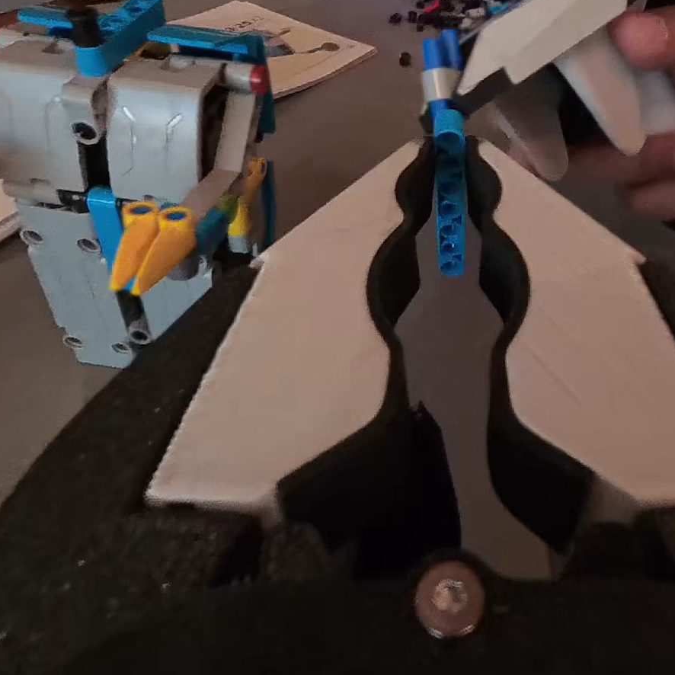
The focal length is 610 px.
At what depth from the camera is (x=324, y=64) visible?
394 millimetres

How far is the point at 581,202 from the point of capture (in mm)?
308

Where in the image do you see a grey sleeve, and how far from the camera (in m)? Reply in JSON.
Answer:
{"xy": [440, 91], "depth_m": 0.142}

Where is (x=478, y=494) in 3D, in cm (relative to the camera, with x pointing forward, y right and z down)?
(21.2, 4.8, 4.9)

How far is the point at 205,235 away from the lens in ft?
0.507

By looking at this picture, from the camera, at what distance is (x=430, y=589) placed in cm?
5.8

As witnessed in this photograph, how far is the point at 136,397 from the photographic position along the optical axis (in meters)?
0.083

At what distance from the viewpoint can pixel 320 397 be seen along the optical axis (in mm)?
79

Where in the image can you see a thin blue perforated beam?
[448,215]

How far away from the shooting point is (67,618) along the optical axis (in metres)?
0.066

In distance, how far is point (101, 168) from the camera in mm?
185
